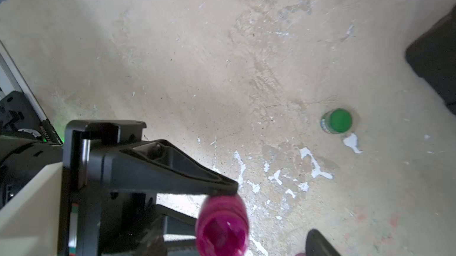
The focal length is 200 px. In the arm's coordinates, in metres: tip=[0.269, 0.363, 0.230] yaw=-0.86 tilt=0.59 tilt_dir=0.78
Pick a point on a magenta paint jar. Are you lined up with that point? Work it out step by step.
Magenta paint jar: at (221, 227)
Going straight down, the gripper lands at: (237, 231)
Gap right in the picture: about -0.009 m
Gap up in the picture: about 0.001 m
Picture right, in the arm's axes = (cos(yaw), sin(yaw)) = (cos(-0.86), sin(-0.86)) = (0.652, -0.758)
Picture up, in the arm's axes = (-sin(yaw), cos(yaw)) = (0.758, 0.652)
Move = gap right * picture right + gap up * picture up = -0.009 * (0.652, -0.758) + 0.001 * (0.758, 0.652) = (-0.005, 0.007) m
New position = tip + move = (0.269, 0.363) + (-0.005, 0.007) = (0.264, 0.370) m
Distance to move = sqrt((-0.005)^2 + 0.007^2) = 0.009 m
Lined up (within 0.02 m)? 0.009 < 0.02, so yes
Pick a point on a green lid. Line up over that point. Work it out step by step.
Green lid: at (339, 121)
Going straight down, the gripper lands at: (237, 231)
Gap right in the picture: about 0.136 m
Gap up in the picture: about 0.084 m
Picture right, in the arm's axes = (cos(yaw), sin(yaw)) = (cos(-0.86), sin(-0.86)) = (0.652, -0.758)
Picture up, in the arm's axes = (-sin(yaw), cos(yaw)) = (0.758, 0.652)
Move = gap right * picture right + gap up * picture up = 0.136 * (0.652, -0.758) + 0.084 * (0.758, 0.652) = (0.152, -0.048) m
New position = tip + move = (0.269, 0.363) + (0.152, -0.048) = (0.421, 0.315) m
Distance to move = sqrt(0.152^2 + (-0.048)^2) = 0.159 m
Already lined up (within 0.02 m)? 0.159 >= 0.02, so no
